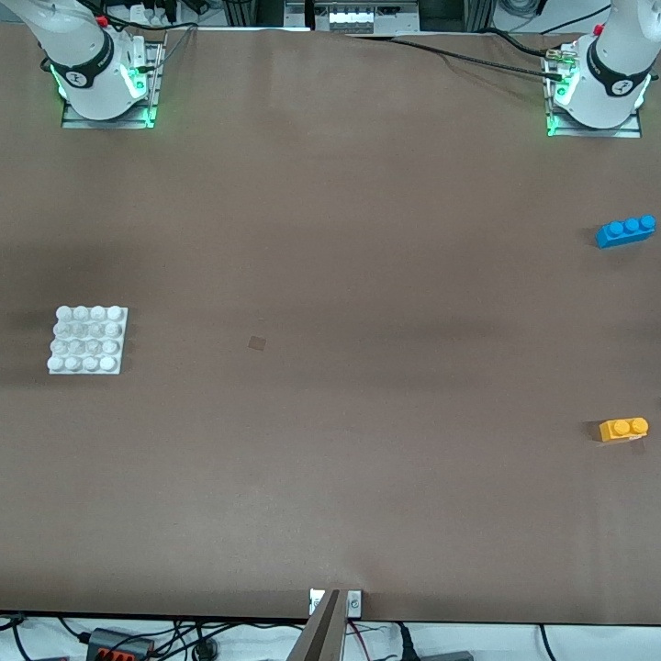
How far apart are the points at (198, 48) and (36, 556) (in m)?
1.076
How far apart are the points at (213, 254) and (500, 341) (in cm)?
57.5
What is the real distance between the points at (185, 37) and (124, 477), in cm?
96.0
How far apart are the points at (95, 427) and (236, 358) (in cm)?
27.4
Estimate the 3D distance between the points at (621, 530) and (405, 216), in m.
0.687
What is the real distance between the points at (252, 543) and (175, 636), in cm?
18.1
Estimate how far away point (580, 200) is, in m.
1.201
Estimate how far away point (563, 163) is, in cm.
122.9
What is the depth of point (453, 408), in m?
1.071
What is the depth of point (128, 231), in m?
1.187
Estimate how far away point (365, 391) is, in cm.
108.0
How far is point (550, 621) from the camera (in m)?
0.955
